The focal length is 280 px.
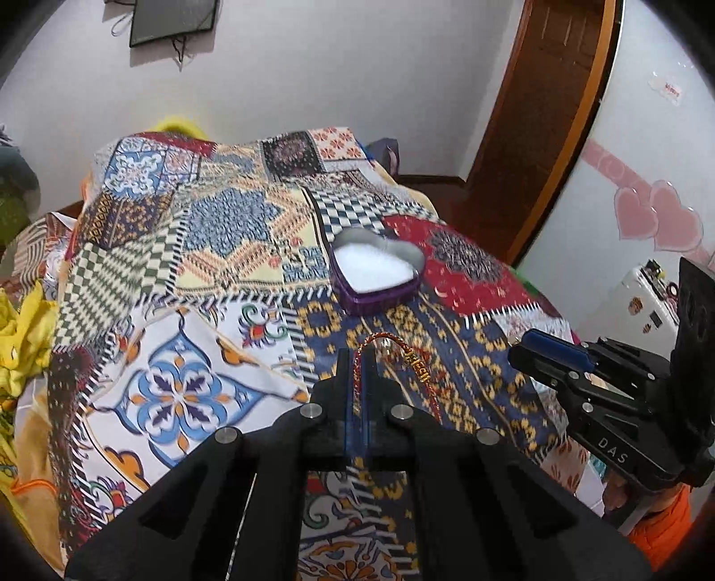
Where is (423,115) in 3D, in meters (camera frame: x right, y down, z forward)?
(0.430, -1.133, 1.512)

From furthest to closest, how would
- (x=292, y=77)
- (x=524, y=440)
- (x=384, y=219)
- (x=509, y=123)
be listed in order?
(x=509, y=123) > (x=292, y=77) > (x=384, y=219) > (x=524, y=440)

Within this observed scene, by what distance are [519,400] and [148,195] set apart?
0.626 metres

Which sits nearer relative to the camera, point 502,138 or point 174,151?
point 174,151

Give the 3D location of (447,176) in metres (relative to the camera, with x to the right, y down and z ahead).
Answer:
(0.725, -0.914, 2.036)

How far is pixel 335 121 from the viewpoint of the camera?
4.334 ft

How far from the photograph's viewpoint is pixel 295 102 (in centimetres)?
114.2

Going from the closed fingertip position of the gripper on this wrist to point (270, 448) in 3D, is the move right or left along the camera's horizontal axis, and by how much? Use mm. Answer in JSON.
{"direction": "left", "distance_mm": 23}

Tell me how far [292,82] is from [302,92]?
8.1cm

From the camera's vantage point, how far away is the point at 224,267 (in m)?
0.256

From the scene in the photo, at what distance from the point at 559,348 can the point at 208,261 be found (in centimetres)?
32.3

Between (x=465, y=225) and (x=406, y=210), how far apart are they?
139.2 centimetres

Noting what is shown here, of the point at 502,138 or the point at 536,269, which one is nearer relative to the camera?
the point at 536,269

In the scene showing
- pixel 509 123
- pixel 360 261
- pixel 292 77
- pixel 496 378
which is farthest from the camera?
pixel 509 123

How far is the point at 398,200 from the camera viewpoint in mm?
525

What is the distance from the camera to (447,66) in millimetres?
1262

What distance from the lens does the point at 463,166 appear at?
2.018m

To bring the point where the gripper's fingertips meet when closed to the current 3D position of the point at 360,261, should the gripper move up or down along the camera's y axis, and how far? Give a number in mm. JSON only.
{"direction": "up", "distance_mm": 62}

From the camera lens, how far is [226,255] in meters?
0.267

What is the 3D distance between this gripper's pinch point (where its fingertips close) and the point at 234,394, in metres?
0.096

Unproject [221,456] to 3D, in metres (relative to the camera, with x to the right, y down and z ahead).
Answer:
(-0.036, 0.045, 0.056)

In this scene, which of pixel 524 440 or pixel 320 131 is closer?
pixel 524 440

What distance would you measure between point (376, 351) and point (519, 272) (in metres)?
1.256

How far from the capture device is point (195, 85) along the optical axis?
827mm

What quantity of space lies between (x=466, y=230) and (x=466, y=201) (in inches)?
17.22

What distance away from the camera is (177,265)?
0.242 m

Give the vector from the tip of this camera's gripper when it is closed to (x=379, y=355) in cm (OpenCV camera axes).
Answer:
(1.8, 2.2, 9.4)
